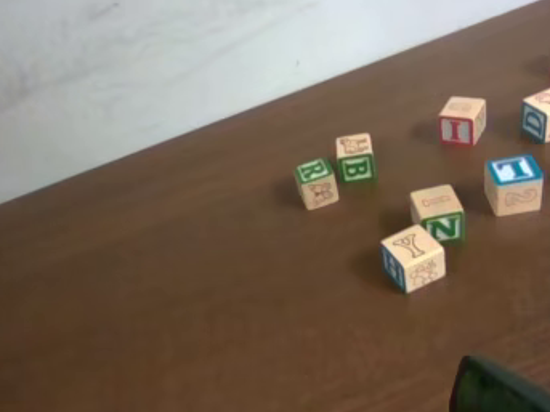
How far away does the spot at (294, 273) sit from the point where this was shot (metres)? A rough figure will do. 0.42 metres.
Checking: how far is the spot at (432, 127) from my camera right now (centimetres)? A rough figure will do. 52 centimetres.
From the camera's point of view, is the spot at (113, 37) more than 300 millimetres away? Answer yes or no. Yes.
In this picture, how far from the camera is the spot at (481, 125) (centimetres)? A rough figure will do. 49 centimetres.
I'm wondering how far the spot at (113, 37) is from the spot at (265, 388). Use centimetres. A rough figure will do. 39 centimetres.
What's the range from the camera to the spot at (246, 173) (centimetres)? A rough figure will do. 53 centimetres.
